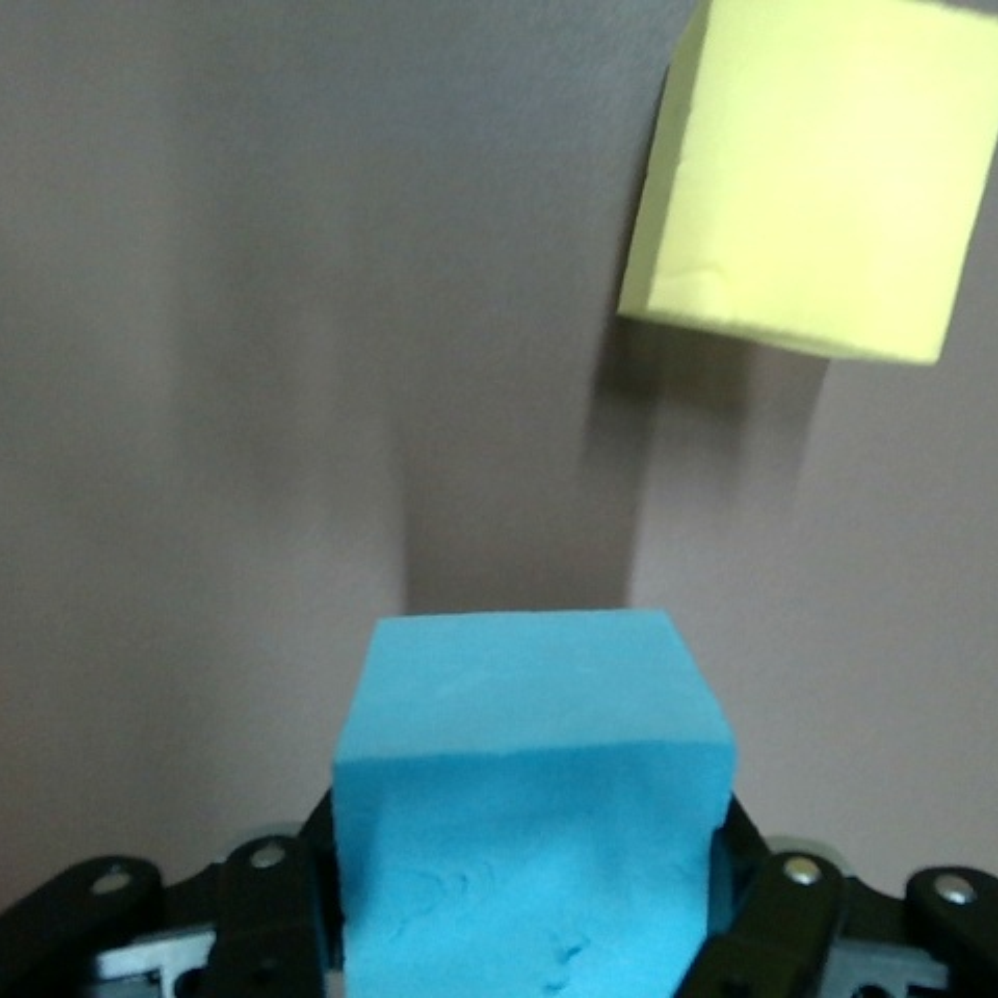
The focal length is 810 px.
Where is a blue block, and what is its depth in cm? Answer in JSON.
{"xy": [533, 768], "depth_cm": 11.6}
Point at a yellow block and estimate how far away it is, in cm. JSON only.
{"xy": [824, 144], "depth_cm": 15.0}
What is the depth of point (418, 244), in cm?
20.4
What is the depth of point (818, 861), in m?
0.117
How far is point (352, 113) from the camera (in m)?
0.197
